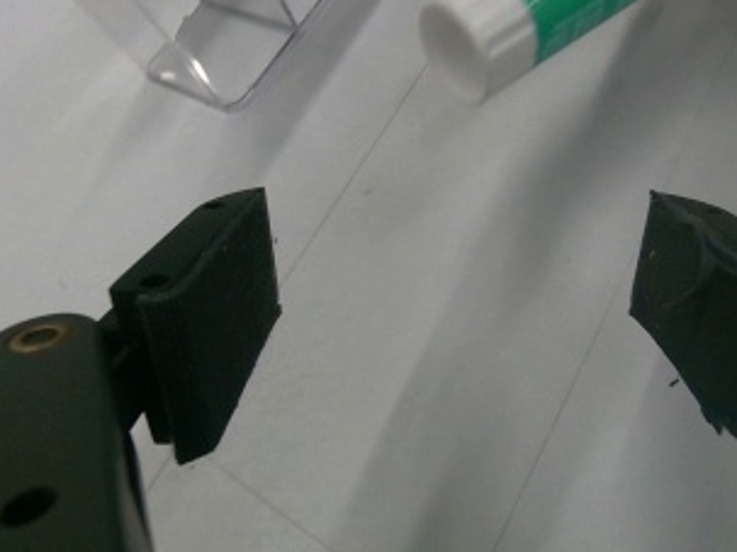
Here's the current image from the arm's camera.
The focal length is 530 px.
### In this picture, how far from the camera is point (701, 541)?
11.3 centimetres.

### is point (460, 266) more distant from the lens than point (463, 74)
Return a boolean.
True

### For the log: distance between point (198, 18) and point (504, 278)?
18.1 centimetres.

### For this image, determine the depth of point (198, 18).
23.6 centimetres.

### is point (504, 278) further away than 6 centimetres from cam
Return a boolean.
True

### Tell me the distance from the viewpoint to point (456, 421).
14.0 centimetres.

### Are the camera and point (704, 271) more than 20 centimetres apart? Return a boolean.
False

